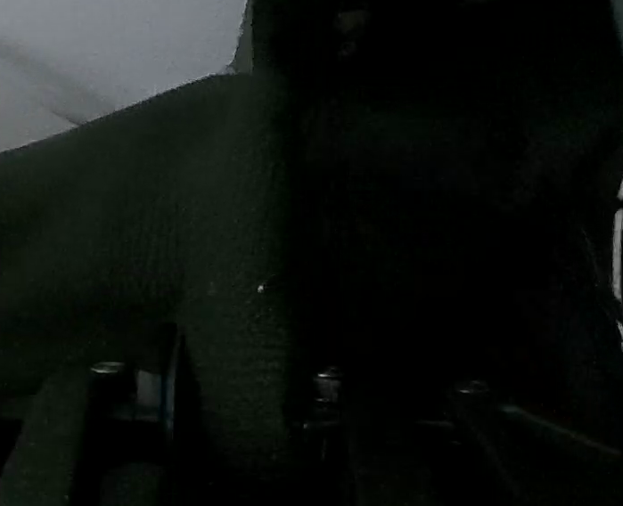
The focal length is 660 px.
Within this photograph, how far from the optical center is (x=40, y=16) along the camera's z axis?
22.2 cm

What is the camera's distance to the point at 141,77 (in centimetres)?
24.8

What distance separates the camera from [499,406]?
0.280 ft

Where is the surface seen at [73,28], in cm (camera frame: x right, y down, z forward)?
(-8.9, -8.4, 22.8)

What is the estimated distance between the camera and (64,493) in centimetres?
6.2

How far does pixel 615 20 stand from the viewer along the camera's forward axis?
0.39 metres

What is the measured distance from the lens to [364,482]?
0.07 meters

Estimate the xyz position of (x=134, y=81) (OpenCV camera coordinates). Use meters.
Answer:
(-0.070, -0.068, 0.250)

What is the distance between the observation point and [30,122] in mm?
261

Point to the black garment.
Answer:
(50, 253)

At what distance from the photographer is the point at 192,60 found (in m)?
0.24
